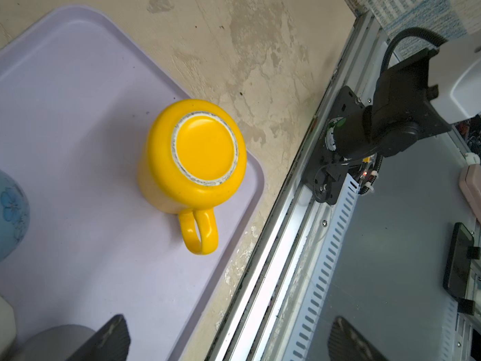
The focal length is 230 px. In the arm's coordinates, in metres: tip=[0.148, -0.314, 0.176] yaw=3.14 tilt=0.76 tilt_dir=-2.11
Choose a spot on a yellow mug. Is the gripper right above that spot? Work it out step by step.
Yellow mug: at (192, 161)
Spot straight below the gripper: (166, 276)
Gap right in the image: about -0.003 m
Gap up in the image: about 0.085 m
Image right, in the arm's axes = (cos(yaw), sin(yaw)) = (cos(3.14), sin(3.14)) = (-1.000, 0.002)
Image up, in the arm's axes = (-sin(yaw), cos(yaw)) = (-0.002, -1.000)
Move = gap right * image right + gap up * image up = -0.003 * (-1.000, 0.002) + 0.085 * (-0.002, -1.000) = (0.003, -0.085) m
Target = tip + move = (0.148, -0.314) + (0.003, -0.085) = (0.151, -0.399) m
Length of the move = sqrt(0.003^2 + (-0.085)^2) = 0.085 m
Lined up (within 0.02 m)? 0.085 >= 0.02, so no
